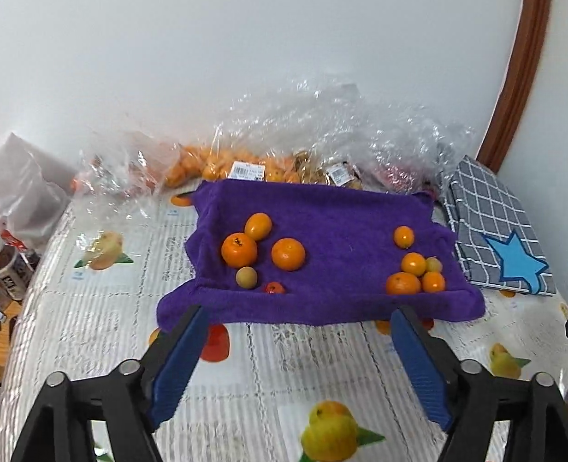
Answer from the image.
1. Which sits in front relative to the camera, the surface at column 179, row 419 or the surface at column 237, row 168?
The surface at column 179, row 419 is closer.
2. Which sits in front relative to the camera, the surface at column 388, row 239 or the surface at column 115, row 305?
The surface at column 115, row 305 is closer.
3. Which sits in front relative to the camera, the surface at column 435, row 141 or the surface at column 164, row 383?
The surface at column 164, row 383 is closer.
